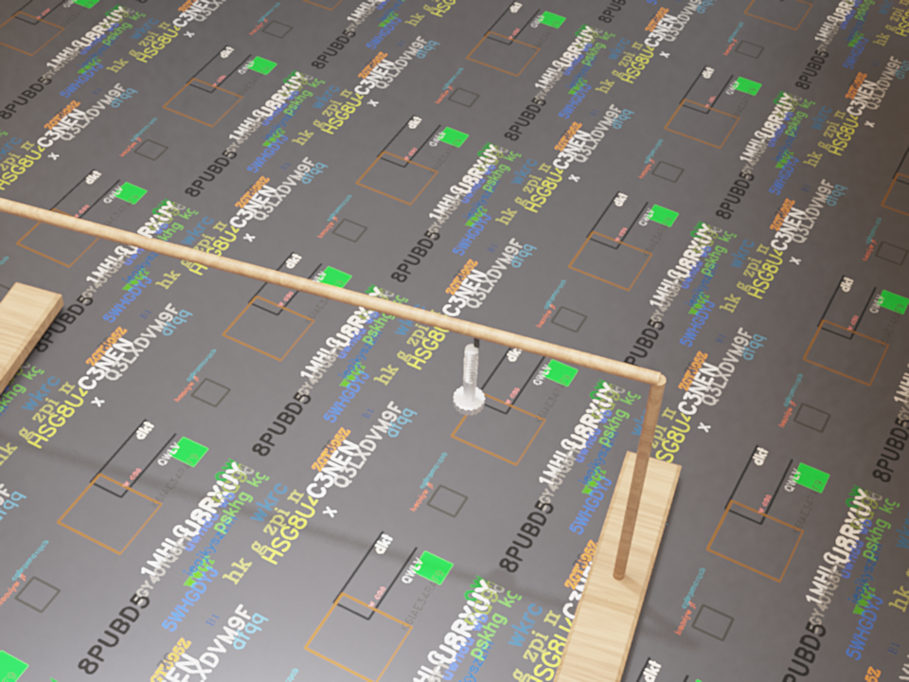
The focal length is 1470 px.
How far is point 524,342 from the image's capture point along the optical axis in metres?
0.637

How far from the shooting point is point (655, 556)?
0.756m

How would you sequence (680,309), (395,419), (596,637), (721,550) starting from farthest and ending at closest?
1. (680,309)
2. (395,419)
3. (721,550)
4. (596,637)

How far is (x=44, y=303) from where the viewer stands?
855 millimetres

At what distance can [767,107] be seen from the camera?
39.89 inches

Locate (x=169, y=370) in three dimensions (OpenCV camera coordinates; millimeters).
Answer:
(-162, 17, 839)

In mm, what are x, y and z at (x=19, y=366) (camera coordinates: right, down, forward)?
(-247, 14, 835)

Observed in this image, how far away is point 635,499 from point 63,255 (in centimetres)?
40.6

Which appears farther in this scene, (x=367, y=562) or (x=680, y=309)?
(x=680, y=309)

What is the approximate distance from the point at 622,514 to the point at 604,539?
1.9 centimetres

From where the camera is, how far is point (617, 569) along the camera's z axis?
73.4 centimetres

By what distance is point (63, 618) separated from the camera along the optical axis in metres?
0.730

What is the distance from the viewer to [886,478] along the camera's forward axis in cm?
80.3

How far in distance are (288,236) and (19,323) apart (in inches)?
6.76

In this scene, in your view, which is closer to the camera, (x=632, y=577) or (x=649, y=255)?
(x=632, y=577)

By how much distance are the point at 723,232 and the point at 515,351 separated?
17.0 centimetres

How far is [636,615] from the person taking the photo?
72.8 cm
